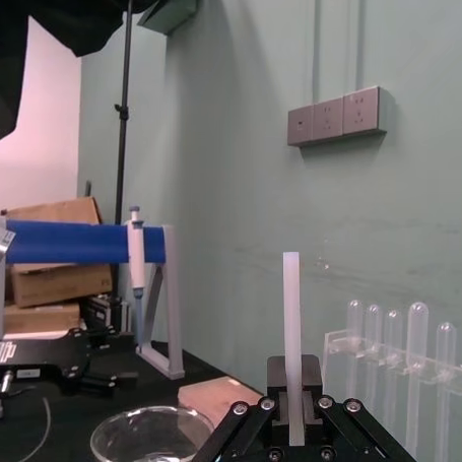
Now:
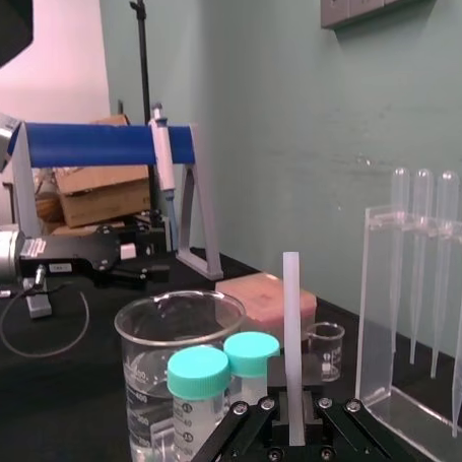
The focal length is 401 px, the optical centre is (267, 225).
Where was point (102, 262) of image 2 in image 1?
[72, 368]
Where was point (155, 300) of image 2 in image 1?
[128, 415]
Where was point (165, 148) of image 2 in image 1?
[138, 249]
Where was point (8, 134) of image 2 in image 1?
[4, 249]
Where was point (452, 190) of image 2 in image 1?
[396, 325]
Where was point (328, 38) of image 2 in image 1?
[293, 153]
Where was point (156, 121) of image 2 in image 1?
[133, 223]
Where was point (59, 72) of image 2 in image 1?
[31, 150]
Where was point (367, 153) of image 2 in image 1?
[326, 258]
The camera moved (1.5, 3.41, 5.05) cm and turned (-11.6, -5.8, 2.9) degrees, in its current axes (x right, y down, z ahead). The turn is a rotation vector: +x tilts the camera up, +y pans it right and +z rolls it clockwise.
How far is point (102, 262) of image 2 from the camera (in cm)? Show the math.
Match in image 1: (72, 368)
Lens distortion: small
Corrected for the turn = (72, 368) rotated by (11.6, 5.8, -2.9) degrees = (133, 285)
Parallax in x = 133 - 102 = 31 px
Pixels from centre = 133 - 267 = -134 px
Depth = (focal length * move right - pixels from centre * move ahead) / parallax = (401 * 1.5 - (-134) * 5.05) / 31 = (601.5 - (-676.7)) / 31 = 1278.2 / 31 = 41.2 cm
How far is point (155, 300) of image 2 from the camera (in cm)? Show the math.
Match in image 1: (128, 415)
Lens distortion: small
Corrected for the turn = (128, 415) rotated by (11.6, 5.8, -2.9) degrees = (187, 325)
Parallax in x = 187 - 155 = 32 px
Pixels from centre = 187 - 267 = -80 px
Depth = (focal length * move right - pixels from centre * move ahead) / parallax = (401 * 1.5 - (-80) * 5.05) / 32 = (601.5 - (-404)) / 32 = 1005.5 / 32 = 31.4 cm
